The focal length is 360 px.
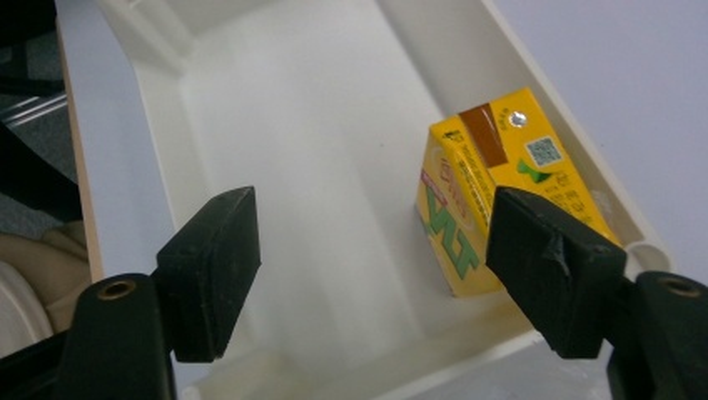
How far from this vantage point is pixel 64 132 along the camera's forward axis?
3.586 ft

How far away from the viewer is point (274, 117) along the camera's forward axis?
26.2 centimetres

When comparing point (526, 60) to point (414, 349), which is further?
point (414, 349)

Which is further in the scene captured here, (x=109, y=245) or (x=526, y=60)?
(x=109, y=245)

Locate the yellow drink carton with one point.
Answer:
(491,195)

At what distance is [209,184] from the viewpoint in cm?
25.2

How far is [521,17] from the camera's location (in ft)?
0.87

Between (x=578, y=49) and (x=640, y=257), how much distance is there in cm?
17.8

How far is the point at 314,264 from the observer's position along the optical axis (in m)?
0.23

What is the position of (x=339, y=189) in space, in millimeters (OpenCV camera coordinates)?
(-8, -8, 240)

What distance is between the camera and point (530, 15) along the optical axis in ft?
0.87

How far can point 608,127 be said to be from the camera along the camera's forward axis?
0.764ft

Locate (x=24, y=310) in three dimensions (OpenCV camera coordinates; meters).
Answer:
(-0.263, 0.088, 0.289)

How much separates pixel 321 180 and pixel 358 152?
3.1cm

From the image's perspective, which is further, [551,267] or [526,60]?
[526,60]

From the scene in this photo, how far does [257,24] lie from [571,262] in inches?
11.40

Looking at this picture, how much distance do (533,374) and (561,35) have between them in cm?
22.6

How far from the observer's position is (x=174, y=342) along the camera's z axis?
0.234ft
